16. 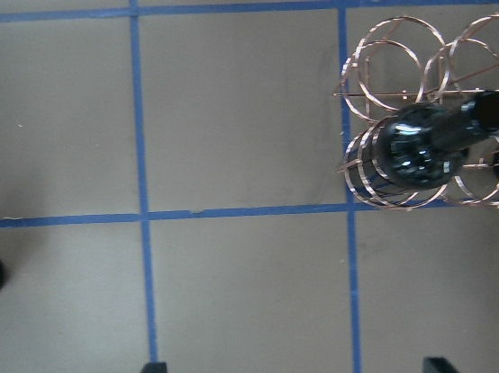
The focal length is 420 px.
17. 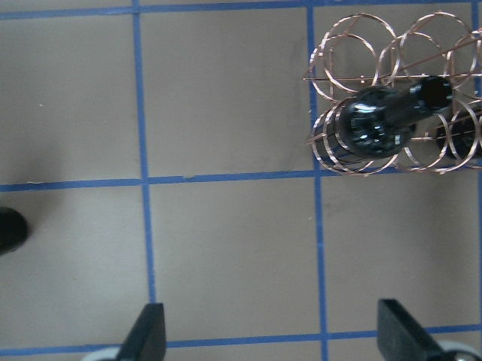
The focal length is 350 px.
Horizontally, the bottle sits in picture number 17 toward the right.
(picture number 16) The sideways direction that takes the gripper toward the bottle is right.
